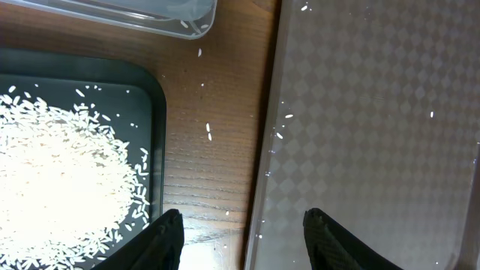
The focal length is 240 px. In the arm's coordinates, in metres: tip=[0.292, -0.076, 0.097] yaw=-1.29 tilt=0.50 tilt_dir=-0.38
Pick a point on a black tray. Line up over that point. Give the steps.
Black tray: pixel (47, 74)
Where the gripper would land: (198, 167)
Error right in the picture ≈ -0.100 m
Error up in the picture ≈ 0.068 m
Picture right, in the arm's axes = (cos(yaw), sin(yaw)) = (cos(-1.29), sin(-1.29)) = (0.277, -0.961)
Picture up, in the arm's axes = (-sin(yaw), cos(yaw)) = (0.961, 0.277)
Move = error right × picture right + error up × picture up = -0.100 × (0.277, -0.961) + 0.068 × (0.961, 0.277) = (0.038, 0.115) m
Goal = tip + move = (0.292, -0.076) + (0.038, 0.115) = (0.330, 0.039) m
Length of the move = √(0.038² + 0.115²) = 0.121 m
Lined up before the move (within 0.02 m)? 0.121 ≥ 0.02, so no
